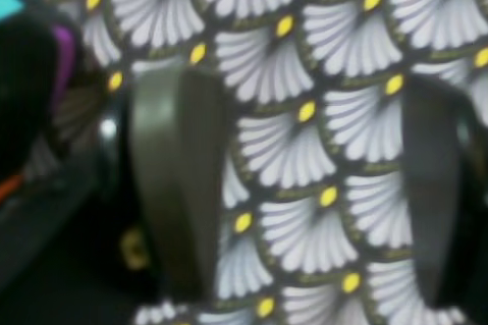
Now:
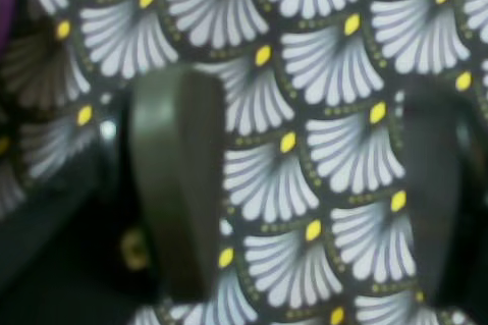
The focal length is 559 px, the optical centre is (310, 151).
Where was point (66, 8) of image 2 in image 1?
[119, 61]
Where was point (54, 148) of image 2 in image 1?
hidden
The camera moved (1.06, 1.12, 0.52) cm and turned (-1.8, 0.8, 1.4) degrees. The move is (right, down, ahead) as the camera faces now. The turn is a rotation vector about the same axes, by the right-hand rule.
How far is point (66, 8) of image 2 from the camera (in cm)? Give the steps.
Match in image 1: (119, 61)
Lens distortion: small
Corrected for the turn = (119, 61) rotated by (1.8, -0.8, -1.4) degrees = (107, 47)
Parallax in x = 107 - 66 = 41 px
Pixels from centre = 107 - 310 = -203 px
Depth = (focal length * move right - pixels from centre * move ahead) / parallax = (559 * 1.06 - (-203) * 0.52) / 41 = (592.54 - (-105.56)) / 41 = 698.1 / 41 = 17.0 cm
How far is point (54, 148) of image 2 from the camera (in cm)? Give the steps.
Match in image 1: hidden, so can't triangulate
Depth by eye ≈ 16.5 cm
